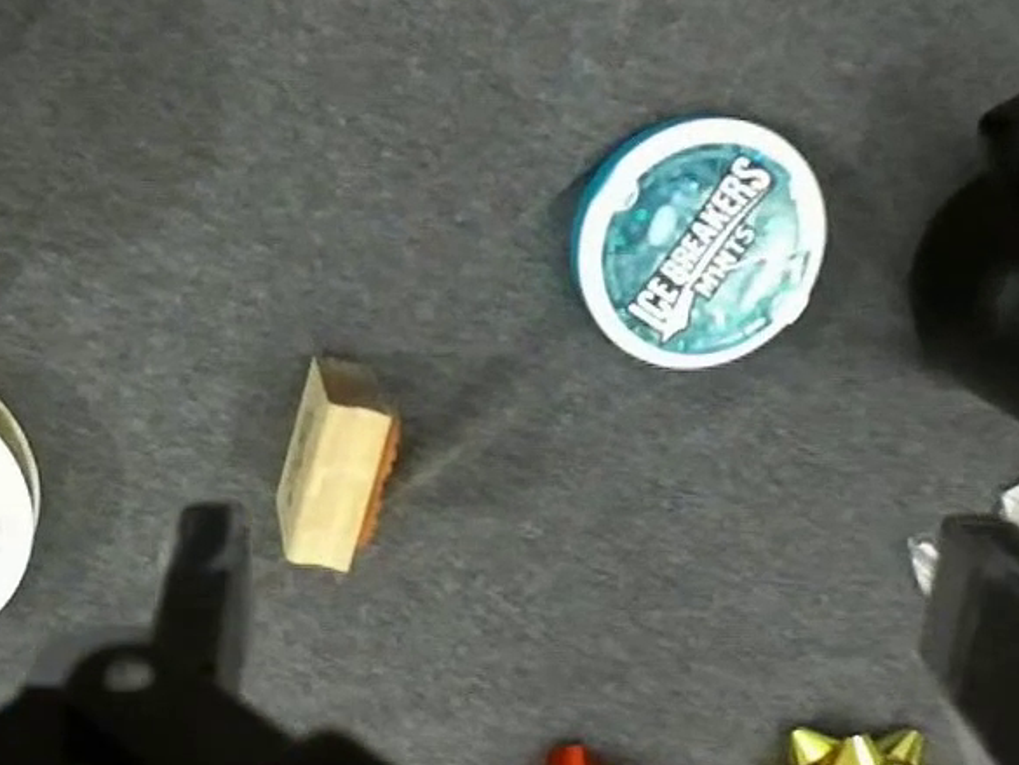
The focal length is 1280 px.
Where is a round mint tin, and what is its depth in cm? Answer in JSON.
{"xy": [701, 227], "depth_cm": 38.9}
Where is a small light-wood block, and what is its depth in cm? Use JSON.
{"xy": [344, 424], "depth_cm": 36.5}
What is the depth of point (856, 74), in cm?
39.5
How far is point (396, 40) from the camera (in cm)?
37.8
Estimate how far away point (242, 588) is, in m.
0.140
